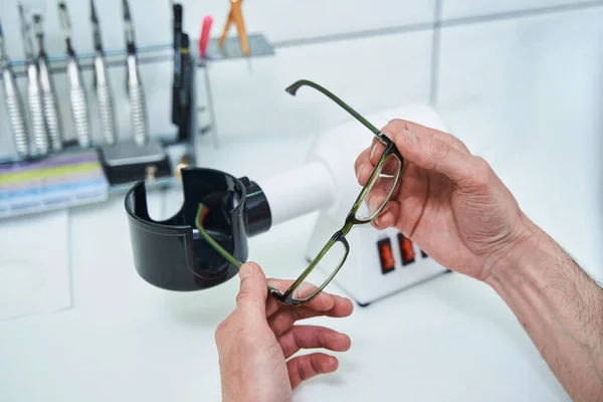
Q: Let's figure out how wide the eyeglasses is.
A: 0.14 m
Q: The eyeglass lens at [379, 189] from the screwdriver at [34, 89], distance?
A: 0.31 m
Q: Give the true size of the eyeglass lens at [379, 189] along its longest axis.
A: 0.05 m
